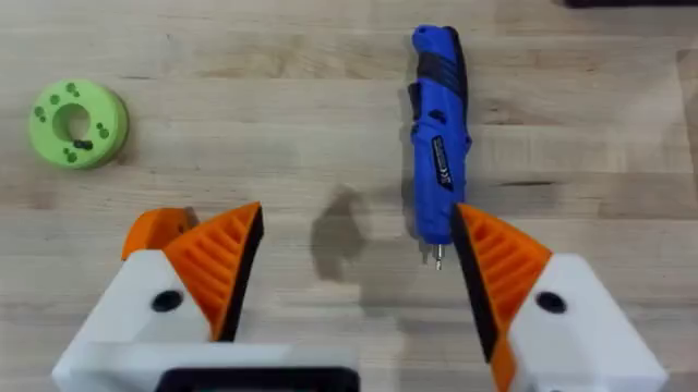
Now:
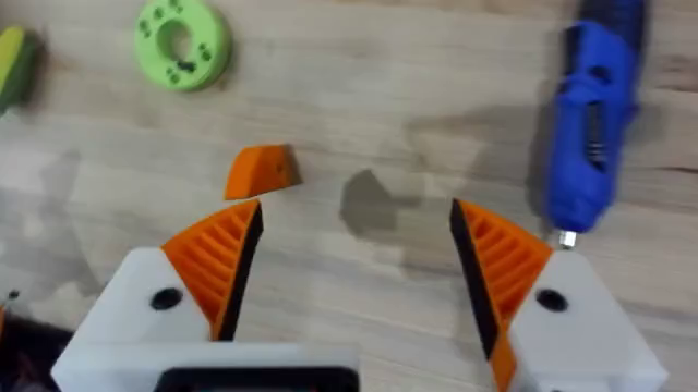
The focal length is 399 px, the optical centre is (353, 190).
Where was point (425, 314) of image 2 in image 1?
[338, 347]
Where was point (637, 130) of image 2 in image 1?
[479, 157]
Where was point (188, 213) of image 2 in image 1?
[89, 289]
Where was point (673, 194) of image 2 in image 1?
[516, 204]
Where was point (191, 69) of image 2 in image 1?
[88, 147]
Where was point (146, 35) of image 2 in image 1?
[42, 120]
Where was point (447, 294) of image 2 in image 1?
[355, 324]
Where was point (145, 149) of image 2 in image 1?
[40, 230]
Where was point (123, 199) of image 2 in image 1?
[15, 286]
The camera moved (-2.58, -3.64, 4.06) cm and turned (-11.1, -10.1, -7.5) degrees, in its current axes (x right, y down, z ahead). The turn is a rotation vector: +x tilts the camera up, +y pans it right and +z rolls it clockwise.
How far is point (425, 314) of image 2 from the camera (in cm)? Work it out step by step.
Same point in image 1: (338, 347)
Lens distortion: small
Corrected for the turn = (338, 347) rotated by (11.1, 10.1, 7.5) degrees = (393, 265)
Disparity in y = 265 - 314 = -49 px
Pixels from centre = 265 - 190 = 75 px
Depth = (focal length * move down - pixels from centre * move ahead) / disparity = (399 * (-3.64) - 75 * 4.06) / (-49) = (-1452.36 - 304.5) / (-49) = -1756.86 / (-49) = 35.9 cm
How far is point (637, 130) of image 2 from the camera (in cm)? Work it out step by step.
Same point in image 1: (479, 157)
Lens distortion: small
Corrected for the turn = (479, 157) rotated by (11.1, 10.1, 7.5) degrees = (577, 95)
Disparity in x = 577 - 637 = -60 px
Pixels from centre = 577 - 353 = 224 px
Depth = (focal length * move right - pixels from centre * move ahead) / disparity = (399 * (-2.58) - 224 * 4.06) / (-60) = (-1029.42 - 909.44) / (-60) = -1938.86 / (-60) = 32.3 cm
